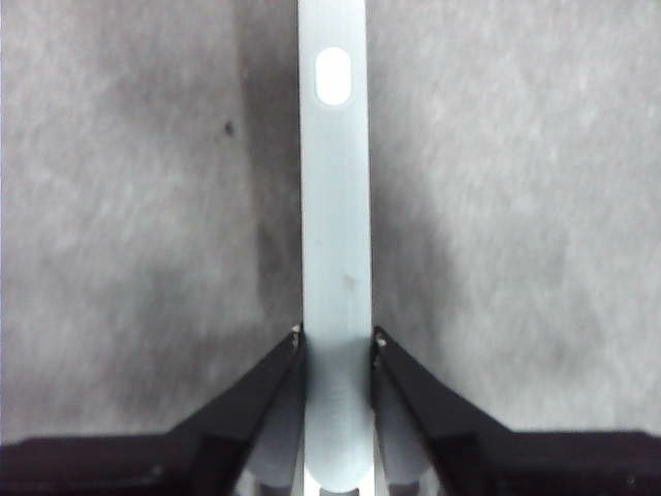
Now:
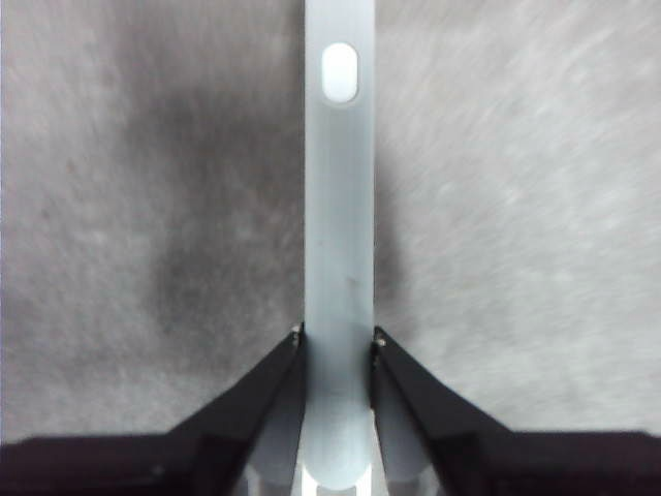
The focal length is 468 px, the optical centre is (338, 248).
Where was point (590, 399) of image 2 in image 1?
[587, 355]
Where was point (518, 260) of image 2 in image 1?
[459, 192]
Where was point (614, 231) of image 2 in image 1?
[589, 123]
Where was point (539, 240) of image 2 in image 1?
[484, 158]
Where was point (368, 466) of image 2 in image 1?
moved
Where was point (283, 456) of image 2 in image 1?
on the gripper
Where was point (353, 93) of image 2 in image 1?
moved
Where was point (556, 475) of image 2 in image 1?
on the gripper
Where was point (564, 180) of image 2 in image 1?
[508, 68]
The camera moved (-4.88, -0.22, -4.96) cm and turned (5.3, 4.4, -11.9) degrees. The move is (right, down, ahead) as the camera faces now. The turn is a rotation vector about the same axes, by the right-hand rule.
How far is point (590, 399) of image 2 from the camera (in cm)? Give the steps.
In image 1: (587, 355)
Lens distortion: small
With the camera's turn undone = (587, 355) rotated by (-5.3, -4.4, 11.9) degrees = (518, 442)
Disparity in x = 518 - 590 = -72 px
Pixels from centre = 518 - 338 = 180 px
Depth = (focal length * move right - pixels from centre * move ahead) / disparity = (468 * (-4.88) - 180 * (-4.96)) / (-72) = (-2283.84 - (-892.8)) / (-72) = -1391.04 / (-72) = 19.3 cm
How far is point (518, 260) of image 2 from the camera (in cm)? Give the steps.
In image 1: (459, 192)
Lens distortion: small
With the camera's turn undone = (459, 192) rotated by (-5.3, -4.4, 11.9) degrees = (425, 258)
Disparity in x = 425 - 518 = -93 px
Pixels from centre = 425 - 338 = 87 px
Depth = (focal length * move right - pixels from centre * move ahead) / disparity = (468 * (-4.88) - 87 * (-4.96)) / (-93) = (-2283.84 - (-431.52)) / (-93) = -1852.32 / (-93) = 19.9 cm
